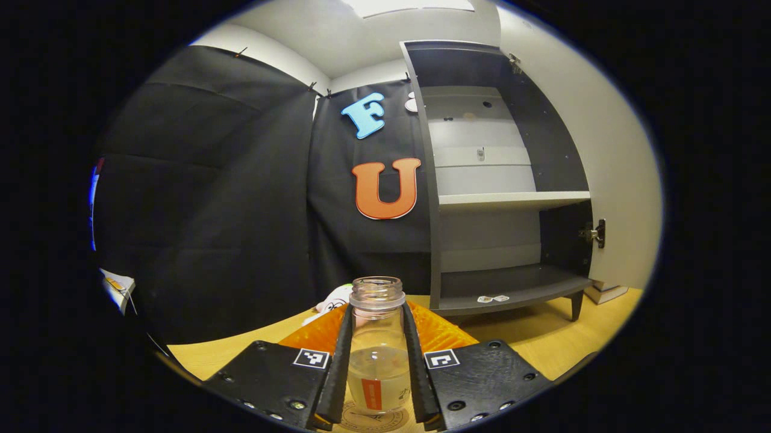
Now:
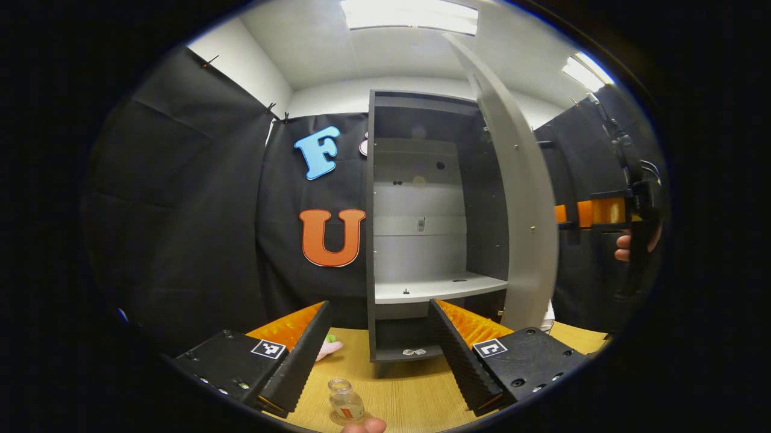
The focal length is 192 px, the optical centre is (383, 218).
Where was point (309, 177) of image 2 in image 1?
[360, 136]
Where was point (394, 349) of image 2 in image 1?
[464, 296]
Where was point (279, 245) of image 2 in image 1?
[332, 203]
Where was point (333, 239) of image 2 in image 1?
[388, 189]
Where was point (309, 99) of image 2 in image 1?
[348, 80]
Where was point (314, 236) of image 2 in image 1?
[368, 189]
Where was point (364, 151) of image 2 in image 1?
[410, 107]
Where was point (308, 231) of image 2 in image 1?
[361, 185]
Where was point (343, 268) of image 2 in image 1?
[401, 219]
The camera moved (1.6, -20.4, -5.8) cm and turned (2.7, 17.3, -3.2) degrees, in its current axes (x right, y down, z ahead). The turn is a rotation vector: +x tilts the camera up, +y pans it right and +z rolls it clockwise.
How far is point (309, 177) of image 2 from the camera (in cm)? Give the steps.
Same point in image 1: (360, 136)
Lens distortion: too large to triangulate
Depth ≈ 88.6 cm
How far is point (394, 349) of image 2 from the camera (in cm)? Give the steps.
Same point in image 1: (464, 296)
Lens distortion: too large to triangulate
Depth ≈ 40.0 cm
